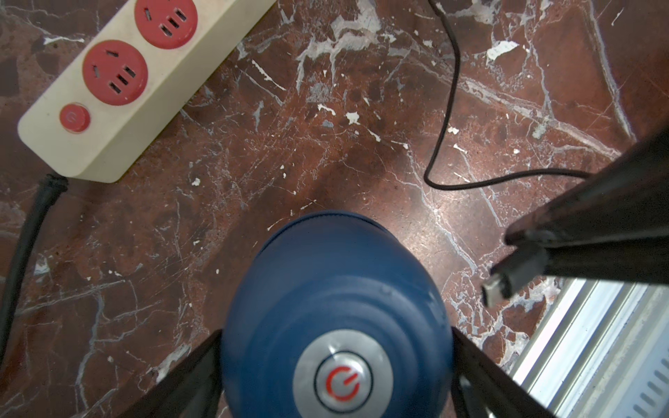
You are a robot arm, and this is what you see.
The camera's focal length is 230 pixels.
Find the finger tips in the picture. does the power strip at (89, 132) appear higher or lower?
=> higher
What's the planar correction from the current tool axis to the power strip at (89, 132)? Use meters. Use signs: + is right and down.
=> -0.149, -0.062
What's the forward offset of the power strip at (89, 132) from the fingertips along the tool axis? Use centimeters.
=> 8.5
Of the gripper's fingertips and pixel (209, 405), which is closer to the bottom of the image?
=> pixel (209, 405)
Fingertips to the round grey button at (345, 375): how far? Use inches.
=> 1.1
